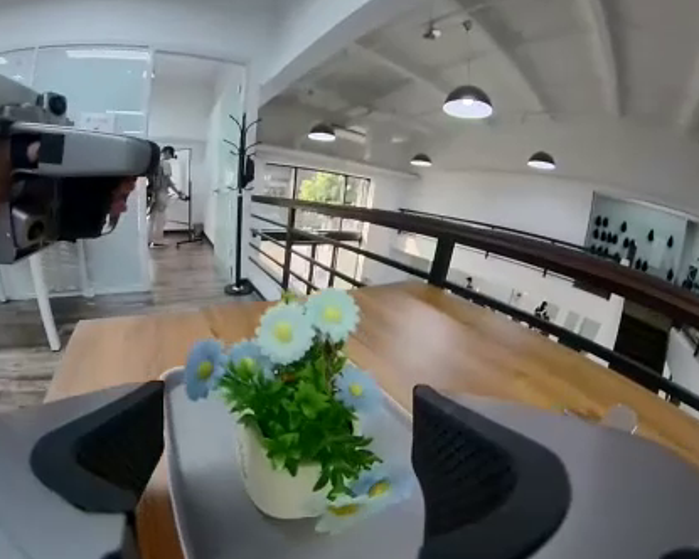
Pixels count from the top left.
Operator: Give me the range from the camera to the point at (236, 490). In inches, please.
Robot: 6.7 in
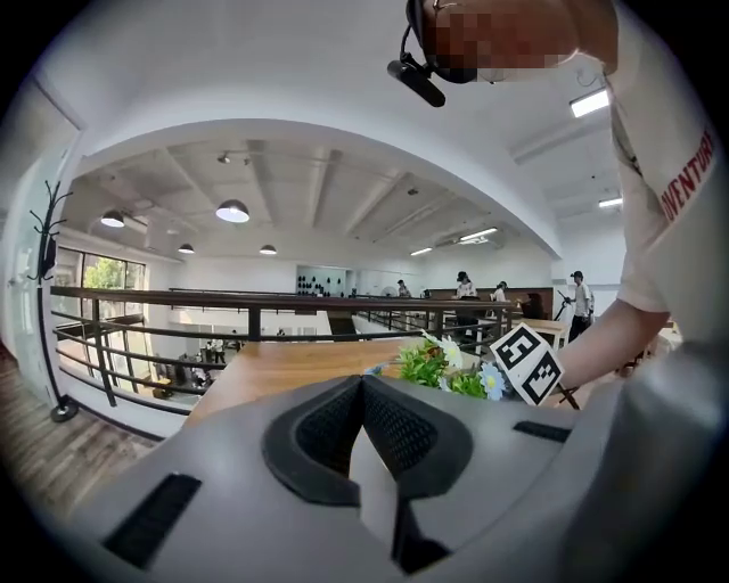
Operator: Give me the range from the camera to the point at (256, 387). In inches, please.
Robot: 14.7 in
